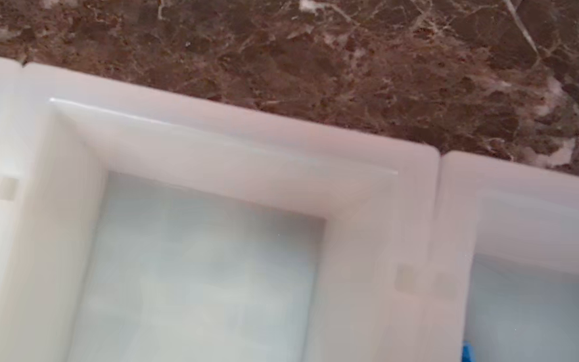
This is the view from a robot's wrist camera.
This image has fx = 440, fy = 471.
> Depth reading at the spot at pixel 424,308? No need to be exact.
approximately 12 centimeters
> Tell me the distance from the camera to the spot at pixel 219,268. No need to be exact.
approximately 19 centimeters
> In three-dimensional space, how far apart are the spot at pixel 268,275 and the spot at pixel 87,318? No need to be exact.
approximately 8 centimeters
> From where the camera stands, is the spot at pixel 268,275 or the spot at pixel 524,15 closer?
the spot at pixel 268,275
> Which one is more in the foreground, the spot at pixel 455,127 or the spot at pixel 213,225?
the spot at pixel 213,225
